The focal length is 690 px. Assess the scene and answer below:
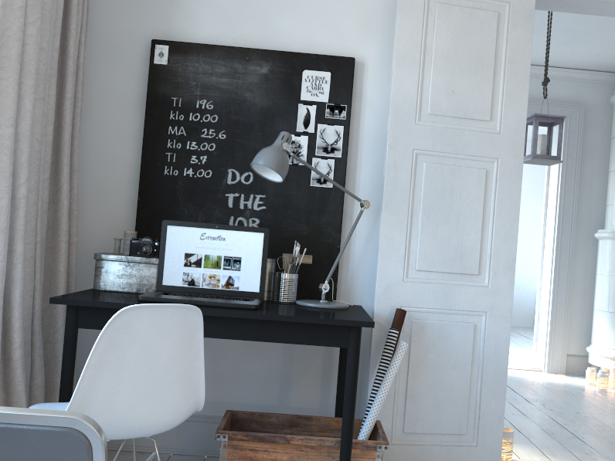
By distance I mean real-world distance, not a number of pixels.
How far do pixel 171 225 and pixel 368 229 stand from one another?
935 millimetres

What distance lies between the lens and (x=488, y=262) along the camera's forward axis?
3.15 m

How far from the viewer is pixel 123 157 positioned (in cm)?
326

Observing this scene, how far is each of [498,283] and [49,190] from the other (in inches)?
80.1

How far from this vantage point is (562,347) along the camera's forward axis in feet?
20.4

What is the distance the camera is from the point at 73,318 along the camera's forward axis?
2512 mm

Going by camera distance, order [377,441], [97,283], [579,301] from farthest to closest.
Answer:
[579,301]
[97,283]
[377,441]

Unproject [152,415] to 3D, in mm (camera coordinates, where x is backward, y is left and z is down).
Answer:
(-2007, 448, 535)

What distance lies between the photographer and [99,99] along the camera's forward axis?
3.26 metres

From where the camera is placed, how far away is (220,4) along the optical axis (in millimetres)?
3269

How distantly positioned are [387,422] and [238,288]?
923 millimetres

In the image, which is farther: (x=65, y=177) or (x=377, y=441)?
(x=65, y=177)

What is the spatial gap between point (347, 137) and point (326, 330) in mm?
1059

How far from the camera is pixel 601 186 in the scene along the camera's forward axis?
20.6 feet

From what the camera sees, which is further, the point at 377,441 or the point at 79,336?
the point at 79,336

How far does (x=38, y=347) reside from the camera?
9.08ft

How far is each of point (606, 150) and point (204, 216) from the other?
15.0 feet

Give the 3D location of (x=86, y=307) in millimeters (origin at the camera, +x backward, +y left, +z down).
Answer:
(-2524, 799, 281)

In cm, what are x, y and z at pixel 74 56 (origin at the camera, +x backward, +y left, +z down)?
(-298, 99, -74)

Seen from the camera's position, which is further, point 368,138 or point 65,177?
point 368,138

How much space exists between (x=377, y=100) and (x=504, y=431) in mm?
1759

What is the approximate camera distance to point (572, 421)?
14.4ft

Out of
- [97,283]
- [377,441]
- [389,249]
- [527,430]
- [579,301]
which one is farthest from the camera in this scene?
[579,301]
